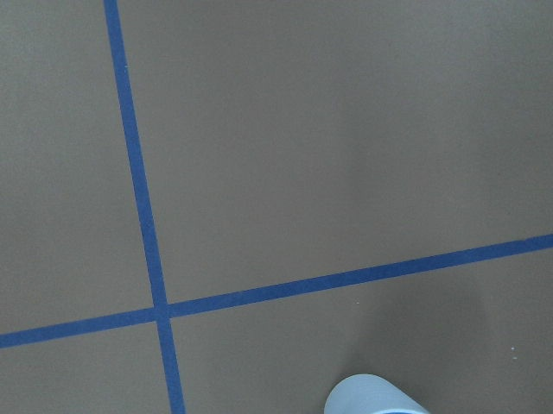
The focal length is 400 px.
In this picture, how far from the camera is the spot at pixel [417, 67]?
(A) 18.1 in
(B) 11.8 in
(B)

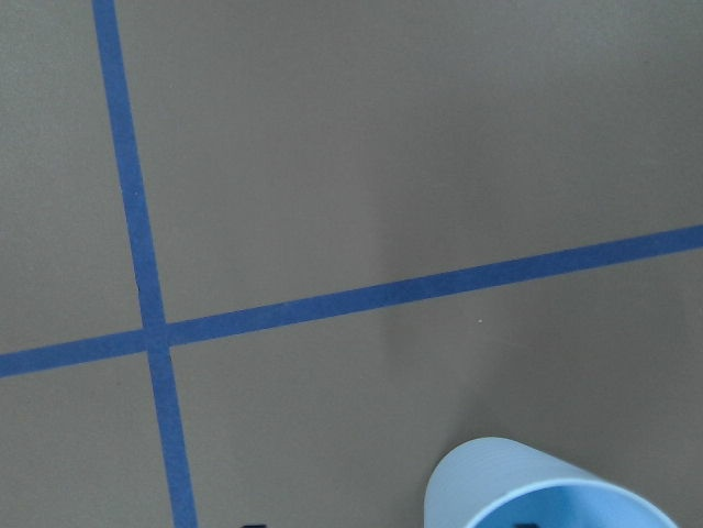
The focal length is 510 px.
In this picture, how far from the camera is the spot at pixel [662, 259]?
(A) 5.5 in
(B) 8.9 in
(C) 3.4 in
(B)

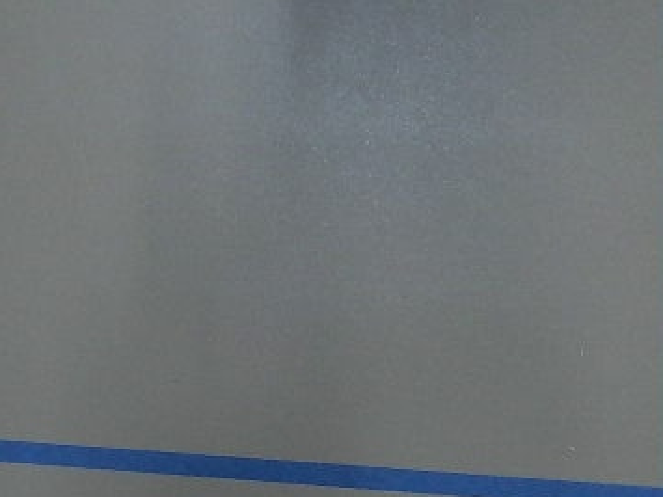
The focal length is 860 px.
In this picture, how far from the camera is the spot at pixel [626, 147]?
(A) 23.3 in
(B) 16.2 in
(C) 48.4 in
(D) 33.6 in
(B)

